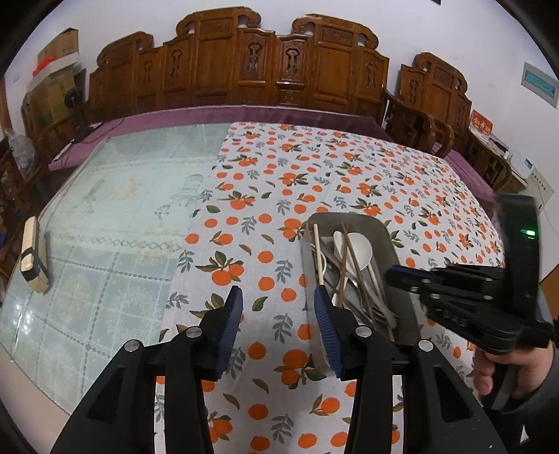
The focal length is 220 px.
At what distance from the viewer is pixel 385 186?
0.449 metres

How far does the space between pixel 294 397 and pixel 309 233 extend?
0.203 metres

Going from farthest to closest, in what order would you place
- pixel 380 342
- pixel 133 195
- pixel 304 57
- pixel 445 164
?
pixel 304 57 → pixel 445 164 → pixel 133 195 → pixel 380 342

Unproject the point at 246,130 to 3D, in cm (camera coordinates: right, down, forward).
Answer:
(-9.6, -31.2, 56.6)

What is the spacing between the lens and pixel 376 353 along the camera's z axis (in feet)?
0.215

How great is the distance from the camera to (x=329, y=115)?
1036 mm

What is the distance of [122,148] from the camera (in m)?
0.502

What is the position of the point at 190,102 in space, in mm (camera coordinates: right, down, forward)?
(-543, -825, 1044)

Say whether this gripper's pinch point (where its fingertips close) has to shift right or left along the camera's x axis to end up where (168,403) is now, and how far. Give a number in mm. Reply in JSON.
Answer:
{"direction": "left", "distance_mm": 32}

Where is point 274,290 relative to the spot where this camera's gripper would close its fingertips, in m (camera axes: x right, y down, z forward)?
(-0.006, 0.034, 0.142)

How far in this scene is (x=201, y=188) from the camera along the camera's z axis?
0.394 meters

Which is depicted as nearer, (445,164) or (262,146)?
(262,146)

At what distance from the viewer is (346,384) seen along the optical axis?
19.9 centimetres

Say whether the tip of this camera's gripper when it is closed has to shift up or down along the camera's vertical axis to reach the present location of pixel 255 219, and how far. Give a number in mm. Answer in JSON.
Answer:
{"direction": "up", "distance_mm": 64}

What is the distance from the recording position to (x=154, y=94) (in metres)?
0.976

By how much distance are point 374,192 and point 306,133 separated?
292 millimetres

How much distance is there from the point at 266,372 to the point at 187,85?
1.428 meters

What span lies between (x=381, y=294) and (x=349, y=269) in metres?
0.060

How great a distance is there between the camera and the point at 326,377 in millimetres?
204

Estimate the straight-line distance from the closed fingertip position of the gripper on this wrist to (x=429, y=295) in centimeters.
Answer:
11.9

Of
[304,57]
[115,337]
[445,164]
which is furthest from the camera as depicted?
[304,57]

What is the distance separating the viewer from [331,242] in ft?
1.047

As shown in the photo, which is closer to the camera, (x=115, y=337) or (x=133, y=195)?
(x=115, y=337)

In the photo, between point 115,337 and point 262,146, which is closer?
point 115,337

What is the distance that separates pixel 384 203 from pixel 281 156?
0.255 metres

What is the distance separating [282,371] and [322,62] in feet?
4.540

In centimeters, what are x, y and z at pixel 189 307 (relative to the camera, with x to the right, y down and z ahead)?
(-11.3, 8.9, 24.5)
